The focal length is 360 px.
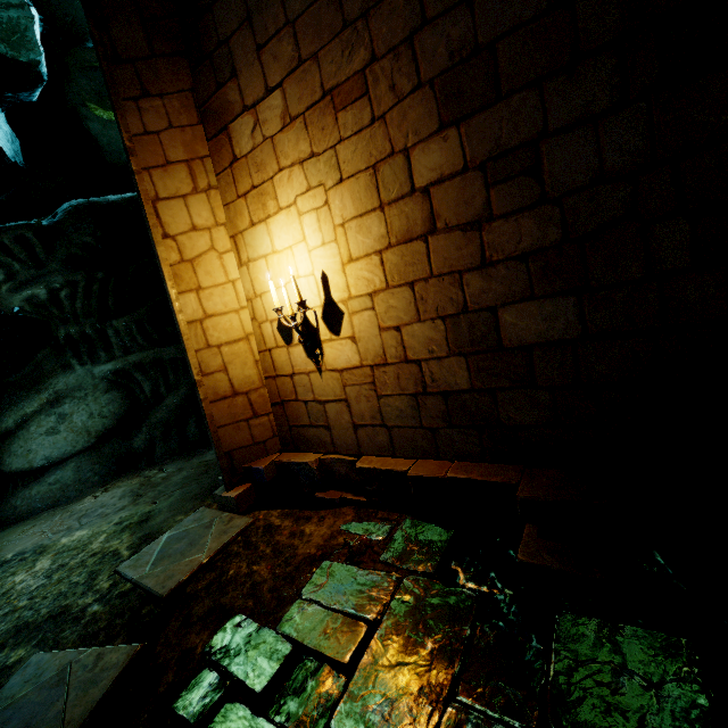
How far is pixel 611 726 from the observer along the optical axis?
171cm

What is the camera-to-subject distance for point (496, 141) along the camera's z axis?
97.7 inches

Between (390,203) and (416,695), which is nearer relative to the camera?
(416,695)

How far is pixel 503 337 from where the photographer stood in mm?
2791

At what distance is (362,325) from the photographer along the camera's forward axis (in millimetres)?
3496

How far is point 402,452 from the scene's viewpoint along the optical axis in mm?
3629

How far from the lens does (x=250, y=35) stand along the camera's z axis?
10.9 ft

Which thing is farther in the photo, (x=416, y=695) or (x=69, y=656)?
(x=69, y=656)

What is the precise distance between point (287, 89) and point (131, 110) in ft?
6.02

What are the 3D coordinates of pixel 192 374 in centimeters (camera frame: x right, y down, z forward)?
(-202, 13, 429)

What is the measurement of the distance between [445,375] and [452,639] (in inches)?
73.5

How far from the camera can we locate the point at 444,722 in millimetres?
1878

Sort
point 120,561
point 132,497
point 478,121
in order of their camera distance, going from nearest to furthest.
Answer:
point 478,121 → point 120,561 → point 132,497

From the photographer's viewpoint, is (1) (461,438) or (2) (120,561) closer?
(1) (461,438)

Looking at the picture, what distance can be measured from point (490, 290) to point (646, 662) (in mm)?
2341

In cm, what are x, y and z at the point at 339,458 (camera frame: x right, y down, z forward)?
(-27, 106, 406)

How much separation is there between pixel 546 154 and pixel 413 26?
134 cm

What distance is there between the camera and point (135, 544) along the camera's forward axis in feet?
14.5

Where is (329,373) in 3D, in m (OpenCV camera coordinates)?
(-0.37, 0.10, 3.90)

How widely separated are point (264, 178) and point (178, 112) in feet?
4.25

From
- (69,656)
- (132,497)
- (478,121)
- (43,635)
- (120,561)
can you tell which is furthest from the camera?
(132,497)

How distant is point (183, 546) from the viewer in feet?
13.3

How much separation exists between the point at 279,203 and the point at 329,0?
1.58m
